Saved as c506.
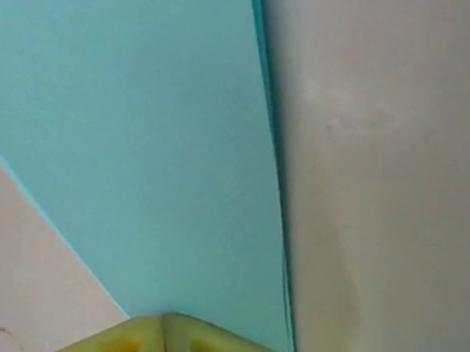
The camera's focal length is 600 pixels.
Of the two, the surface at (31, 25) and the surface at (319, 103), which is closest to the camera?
the surface at (319, 103)

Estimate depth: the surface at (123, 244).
9.4 cm

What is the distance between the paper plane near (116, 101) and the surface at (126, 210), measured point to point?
1.8 cm

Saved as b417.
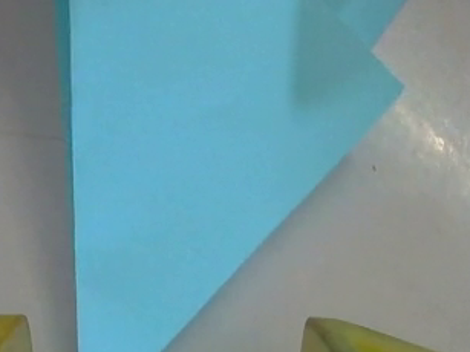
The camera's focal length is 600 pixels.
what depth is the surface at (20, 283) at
12.9 cm

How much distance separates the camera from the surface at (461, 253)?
13.9 cm

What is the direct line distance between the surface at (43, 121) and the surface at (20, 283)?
3.8 cm

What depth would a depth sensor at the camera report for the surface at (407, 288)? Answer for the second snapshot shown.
13.5 cm

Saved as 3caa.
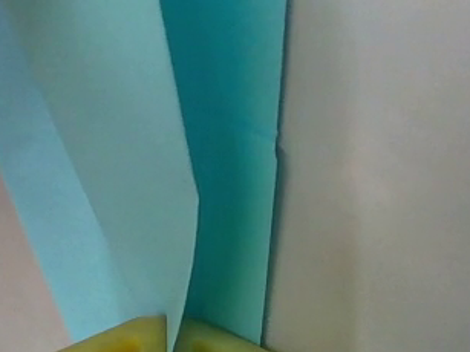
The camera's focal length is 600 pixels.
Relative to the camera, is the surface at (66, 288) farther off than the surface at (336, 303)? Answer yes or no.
yes

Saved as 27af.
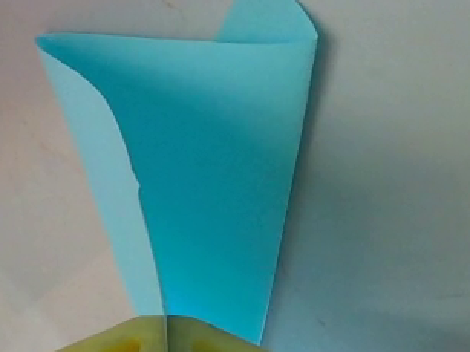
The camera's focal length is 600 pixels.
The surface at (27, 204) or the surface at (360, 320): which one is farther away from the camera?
the surface at (27, 204)

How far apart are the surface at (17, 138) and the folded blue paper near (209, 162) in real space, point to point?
9.3 cm

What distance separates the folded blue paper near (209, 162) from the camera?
11.9 cm

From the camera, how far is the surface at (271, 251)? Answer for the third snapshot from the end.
13.5 cm

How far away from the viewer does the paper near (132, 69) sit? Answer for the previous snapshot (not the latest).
8.3 cm

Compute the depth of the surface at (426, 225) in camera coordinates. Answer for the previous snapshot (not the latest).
6.6 cm

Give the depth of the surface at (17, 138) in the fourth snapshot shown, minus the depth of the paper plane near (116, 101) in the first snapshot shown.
10.5 cm

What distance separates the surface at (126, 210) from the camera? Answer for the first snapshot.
8.9 cm

